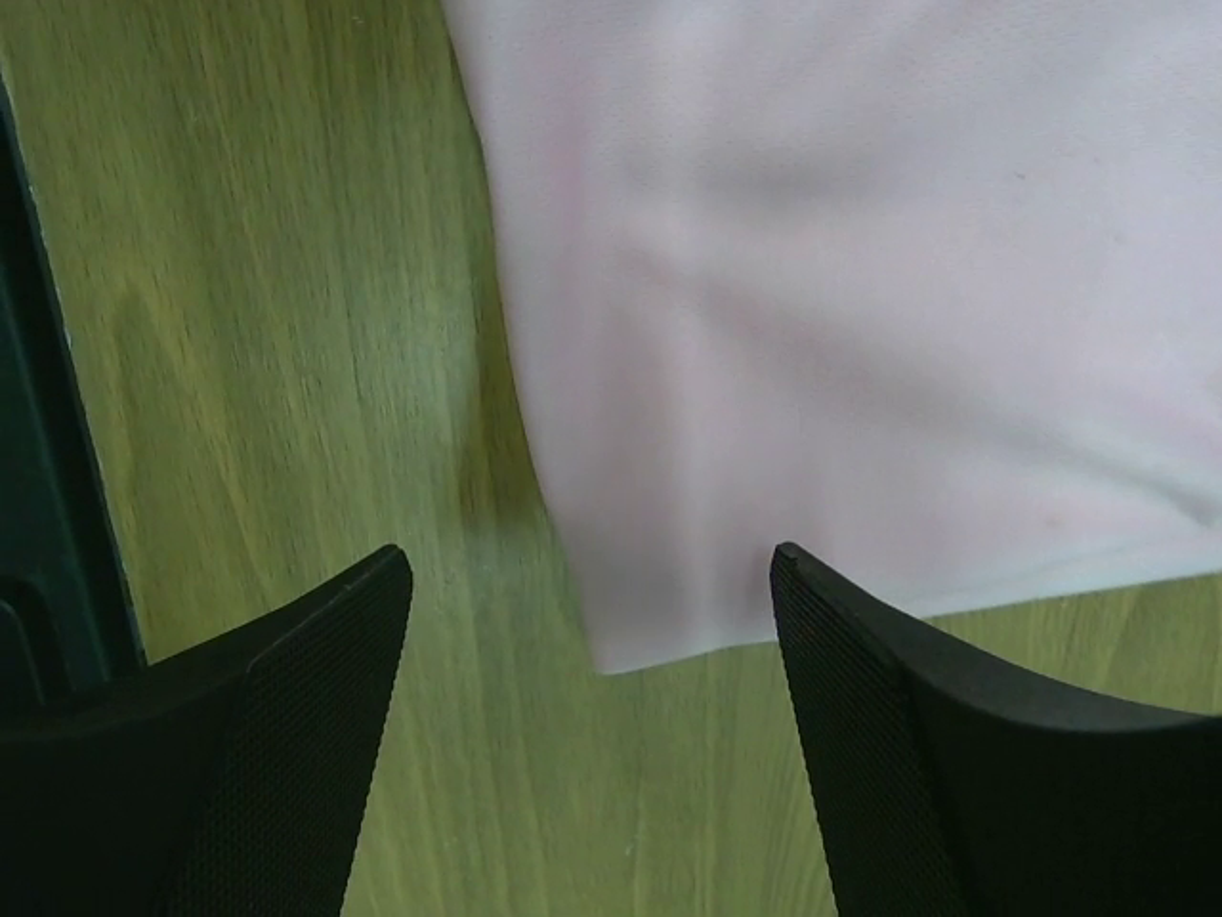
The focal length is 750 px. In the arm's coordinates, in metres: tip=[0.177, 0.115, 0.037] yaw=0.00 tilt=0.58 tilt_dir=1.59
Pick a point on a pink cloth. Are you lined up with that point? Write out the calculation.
Pink cloth: at (863, 268)
Going straight down, the gripper lands at: (592, 512)
Offset right in the picture ≈ 0.059 m
Offset up in the picture ≈ 0.055 m
Picture right, in the arm's axes = (cos(yaw), sin(yaw)) = (cos(0.00), sin(0.00)) = (1.000, 0.000)
Picture up, in the arm's axes = (-sin(yaw), cos(yaw)) = (0.000, 1.000)
Move = offset right × picture right + offset up × picture up = 0.059 × (1.000, 0.000) + 0.055 × (0.000, 1.000) = (0.059, 0.055) m
Target = tip + move = (0.177, 0.115) + (0.059, 0.055) = (0.236, 0.170) m
Distance to move = √(0.059² + 0.055²) = 0.081 m
Lined up (within 0.02 m)? 0.081 ≥ 0.02, so no
